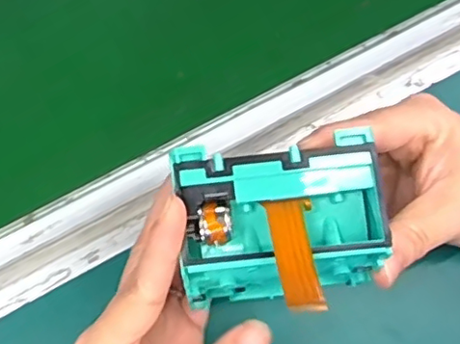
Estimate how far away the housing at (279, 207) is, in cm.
20.4
